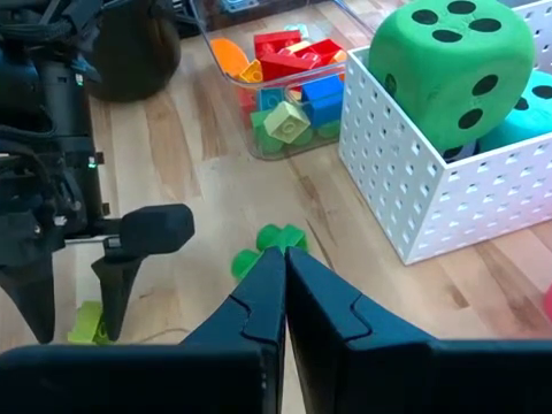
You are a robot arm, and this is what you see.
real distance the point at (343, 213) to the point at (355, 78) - 12 cm.
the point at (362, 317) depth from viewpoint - 7 cm.
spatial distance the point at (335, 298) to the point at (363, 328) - 1 cm.
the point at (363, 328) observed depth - 6 cm.
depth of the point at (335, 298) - 7 cm.
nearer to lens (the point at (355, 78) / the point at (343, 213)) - The point at (355, 78).
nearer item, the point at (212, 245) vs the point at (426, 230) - The point at (426, 230).
